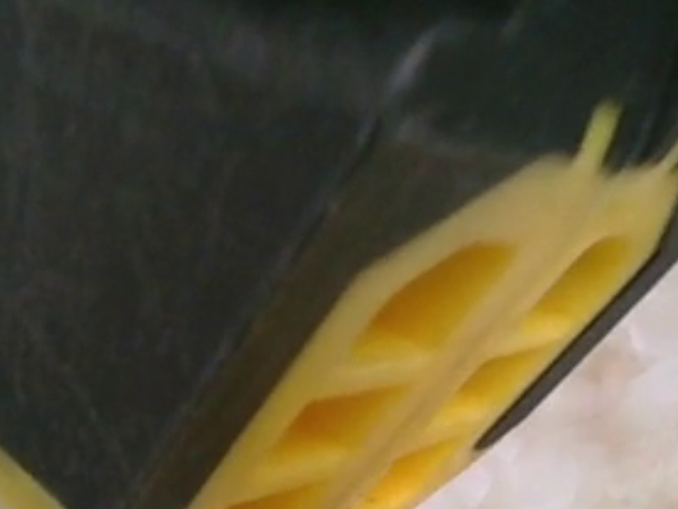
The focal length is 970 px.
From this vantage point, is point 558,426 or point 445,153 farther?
point 558,426

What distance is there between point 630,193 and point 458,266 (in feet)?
0.04

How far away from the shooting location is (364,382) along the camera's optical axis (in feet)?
0.20

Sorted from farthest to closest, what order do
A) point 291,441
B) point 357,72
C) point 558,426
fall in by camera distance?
point 558,426, point 291,441, point 357,72

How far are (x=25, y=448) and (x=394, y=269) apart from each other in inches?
1.10

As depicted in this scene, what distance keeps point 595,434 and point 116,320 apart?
0.974 feet

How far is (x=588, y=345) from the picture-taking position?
8.6 cm

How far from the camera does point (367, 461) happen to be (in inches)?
2.83

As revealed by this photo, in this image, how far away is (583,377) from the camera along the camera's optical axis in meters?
0.35

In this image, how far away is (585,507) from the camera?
308mm

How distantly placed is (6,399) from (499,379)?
0.132 ft

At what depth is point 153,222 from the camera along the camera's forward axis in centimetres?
5.1

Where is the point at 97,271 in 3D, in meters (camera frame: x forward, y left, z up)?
(0.055, 0.014, -0.001)

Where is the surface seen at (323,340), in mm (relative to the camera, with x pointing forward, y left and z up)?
(53, 1, -5)

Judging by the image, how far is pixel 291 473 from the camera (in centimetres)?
6.5

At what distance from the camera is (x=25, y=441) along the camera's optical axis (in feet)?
0.20

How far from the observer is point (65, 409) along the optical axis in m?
0.06

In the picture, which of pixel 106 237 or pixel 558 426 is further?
pixel 558 426

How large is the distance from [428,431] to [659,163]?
0.03 m

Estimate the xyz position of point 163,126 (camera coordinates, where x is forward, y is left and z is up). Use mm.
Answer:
(50, 9, 7)

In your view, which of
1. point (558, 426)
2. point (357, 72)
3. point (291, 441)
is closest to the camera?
point (357, 72)

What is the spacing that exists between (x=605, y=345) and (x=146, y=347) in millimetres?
326

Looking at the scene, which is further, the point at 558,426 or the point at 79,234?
the point at 558,426
